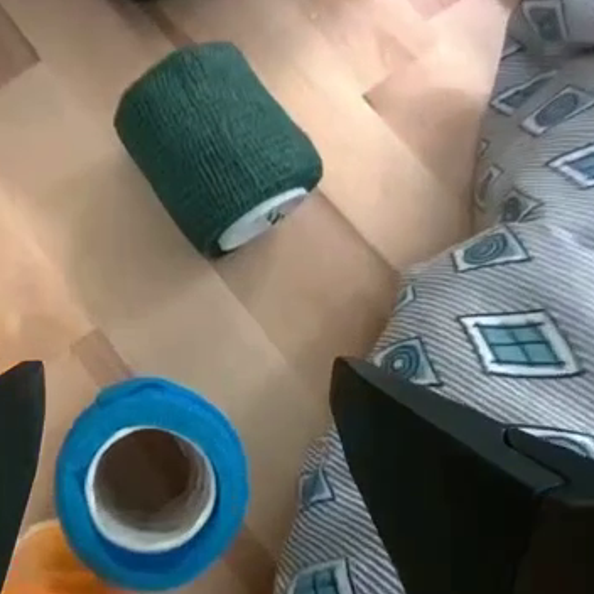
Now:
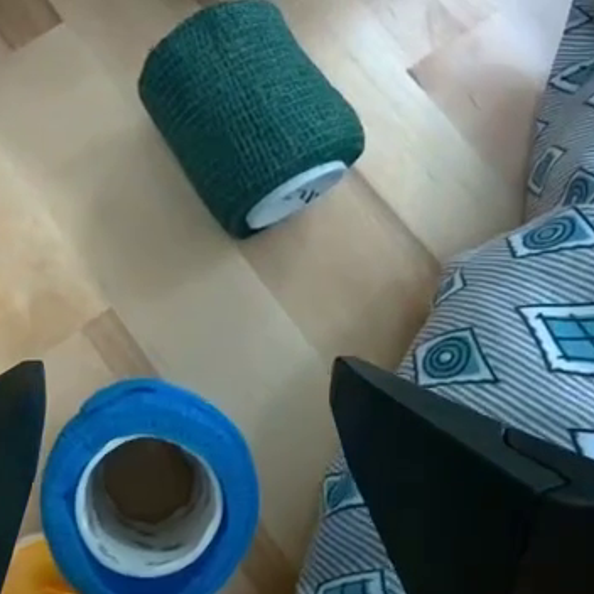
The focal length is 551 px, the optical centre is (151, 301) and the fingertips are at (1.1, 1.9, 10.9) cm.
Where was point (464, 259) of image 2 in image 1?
[416, 271]
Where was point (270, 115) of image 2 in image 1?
[235, 149]
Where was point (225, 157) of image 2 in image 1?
[196, 188]
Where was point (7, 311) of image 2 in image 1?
[0, 333]
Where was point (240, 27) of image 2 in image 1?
[205, 71]
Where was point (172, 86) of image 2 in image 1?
[145, 124]
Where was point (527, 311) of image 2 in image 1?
[466, 320]
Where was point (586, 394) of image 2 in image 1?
[515, 393]
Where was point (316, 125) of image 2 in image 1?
[276, 158]
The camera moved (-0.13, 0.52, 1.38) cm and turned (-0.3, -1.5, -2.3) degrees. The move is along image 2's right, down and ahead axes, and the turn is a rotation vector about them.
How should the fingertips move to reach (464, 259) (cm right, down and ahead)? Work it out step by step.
In image 1: (416, 271)
Lens distortion: small
With the camera's turn undone = (416, 271) rotated by (0.3, 1.5, 2.3) degrees = (435, 279)
Parallax in x = 435 - 464 = -29 px
Pixels from centre = 435 - 151 = 284 px
Depth = (focal length · move right - pixels from centre · move ahead) / parallax = (551 · (-0.13) - 284 · 1.38) / (-29) = (-71.63 - 391.92) / (-29) = -463.55 / (-29) = 16.0 cm
Right of the camera = (x - centre x) · depth / focal length = (464 - 151) · 16.0 / 551 = 9.1 cm
Down from the camera = (y - centre y) · depth / focal length = (259 - 301) · 16.0 / 551 = -1.2 cm
Offset = (right, down, depth) - fingertips = (9.1, -1.2, 16.0) - (1.1, 1.9, 10.9) = (8.0, -3.1, 5.1) cm
Would closing now pinch that exact spot? no
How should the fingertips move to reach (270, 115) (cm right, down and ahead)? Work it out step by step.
In image 1: (235, 149)
Lens distortion: small
With the camera's turn undone = (235, 149) rotated by (0.3, 1.5, 2.3) degrees = (256, 149)
Parallax in y = 149 - 115 = 34 px
Pixels from centre = 149 - 301 = -152 px
Depth = (focal length · move down - pixels from centre · move ahead) / parallax = (551 · 0.52 - (-152) · 1.38) / 34 = (286.52 - (-209.76)) / 34 = 496.28 / 34 = 14.6 cm
Right of the camera = (x - centre x) · depth / focal length = (270 - 151) · 14.6 / 551 = 3.2 cm
Down from the camera = (y - centre y) · depth / focal length = (115 - 301) · 14.6 / 551 = -4.9 cm
Offset = (right, down, depth) - fingertips = (3.2, -4.9, 14.6) - (1.1, 1.9, 10.9) = (2.1, -6.8, 3.7) cm
Would closing now pinch that exact spot? no
